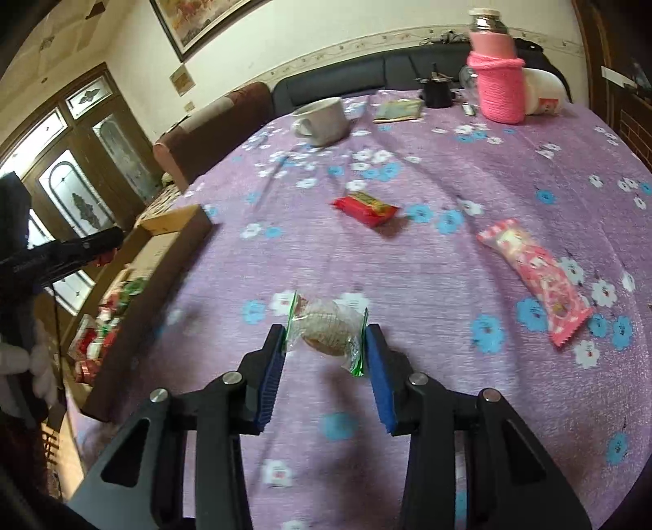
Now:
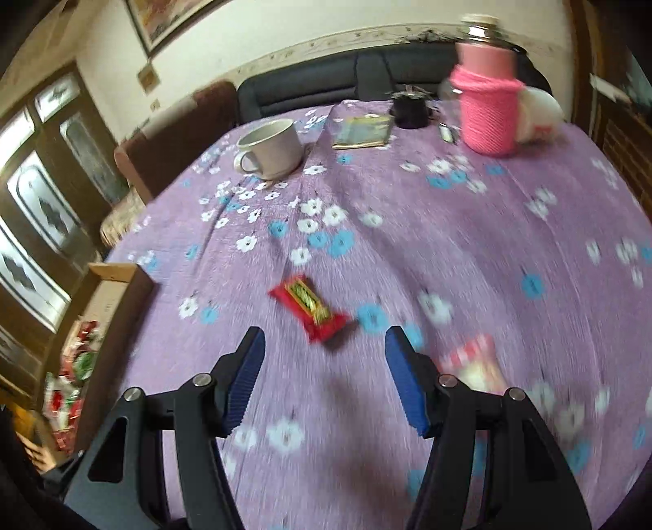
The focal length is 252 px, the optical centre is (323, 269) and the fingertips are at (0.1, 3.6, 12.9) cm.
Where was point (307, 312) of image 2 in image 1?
[368, 205]
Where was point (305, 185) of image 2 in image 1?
[354, 142]
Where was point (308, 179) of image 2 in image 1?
[357, 139]
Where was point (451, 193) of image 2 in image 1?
[474, 144]
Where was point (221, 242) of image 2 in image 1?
[281, 186]
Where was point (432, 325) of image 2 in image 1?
[470, 215]
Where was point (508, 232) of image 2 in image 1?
[522, 166]
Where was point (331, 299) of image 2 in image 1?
[385, 202]
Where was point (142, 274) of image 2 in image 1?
[203, 215]
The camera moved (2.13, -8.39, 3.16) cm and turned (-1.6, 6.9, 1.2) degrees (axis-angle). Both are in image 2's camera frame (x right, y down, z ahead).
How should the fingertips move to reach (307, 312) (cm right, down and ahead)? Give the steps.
In image 1: (368, 205)
Lens distortion: small
With the camera's turn undone = (368, 205) rotated by (1.6, -6.9, -1.2) degrees = (336, 198)
Parallax in y = 198 − 312 = -114 px
Pixels from centre = 198 − 269 = -71 px
Depth = (focal length × move down − pixels from centre × move ahead) ÷ parallax = (252 × (-8.39) − (-71) × 3.16) ÷ (-114) = (-2114.28 − (-224.36)) ÷ (-114) = -1889.92 ÷ (-114) = 16.6 cm
Right of the camera = (x − centre x) × depth ÷ focal length = (307 − 323) × 16.6 ÷ 252 = -1.1 cm
Down from the camera = (y − centre y) × depth ÷ focal length = (312 − 269) × 16.6 ÷ 252 = 2.8 cm
Offset = (right, down, depth) − fingertips = (-1.1, 2.8, 16.6) − (0.1, 3.6, 12.9) = (-1.2, -0.8, 3.7) cm
If I closed now, would that point be between the fingertips? no
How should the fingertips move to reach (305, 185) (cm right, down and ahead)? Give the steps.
In image 1: (354, 142)
Lens distortion: too large to triangulate
Depth by eye ≈ 26.8 cm
Right of the camera ≈ -2.1 cm
Down from the camera ≈ -9.3 cm
Offset = (right, down, depth) − fingertips = (-2.1, -9.3, 26.8) − (0.1, 3.6, 12.9) = (-2.2, -12.9, 13.9) cm
If I closed now, would that point be between the fingertips? no
